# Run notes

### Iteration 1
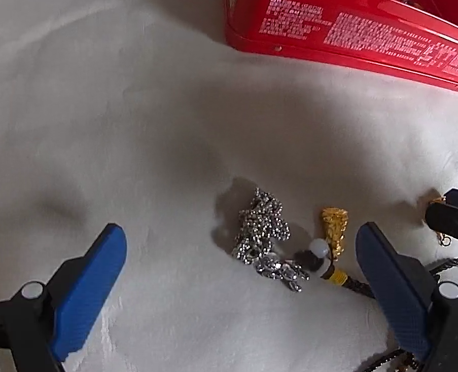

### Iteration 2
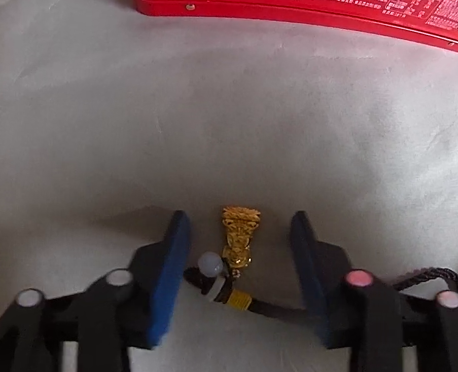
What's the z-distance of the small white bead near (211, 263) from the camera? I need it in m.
The distance between the lens and the small white bead near (211, 263) is 0.118 m.

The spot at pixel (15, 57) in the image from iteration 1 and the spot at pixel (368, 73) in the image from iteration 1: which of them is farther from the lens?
Between the spot at pixel (15, 57) in the image from iteration 1 and the spot at pixel (368, 73) in the image from iteration 1, the one lying at greater depth is the spot at pixel (368, 73) in the image from iteration 1.

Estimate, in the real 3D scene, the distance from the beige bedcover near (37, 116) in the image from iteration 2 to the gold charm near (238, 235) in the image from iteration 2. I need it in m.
Going straight from the beige bedcover near (37, 116) in the image from iteration 2 to the gold charm near (238, 235) in the image from iteration 2 covers 0.111 m.

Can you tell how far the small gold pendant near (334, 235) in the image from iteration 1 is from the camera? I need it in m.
The camera is separated from the small gold pendant near (334, 235) in the image from iteration 1 by 0.158 m.

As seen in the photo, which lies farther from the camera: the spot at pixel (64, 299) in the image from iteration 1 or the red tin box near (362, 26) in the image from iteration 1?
Checking the spot at pixel (64, 299) in the image from iteration 1 against the red tin box near (362, 26) in the image from iteration 1, the farther from the camera turns out to be the red tin box near (362, 26) in the image from iteration 1.

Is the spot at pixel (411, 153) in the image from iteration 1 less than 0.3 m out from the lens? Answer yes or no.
yes

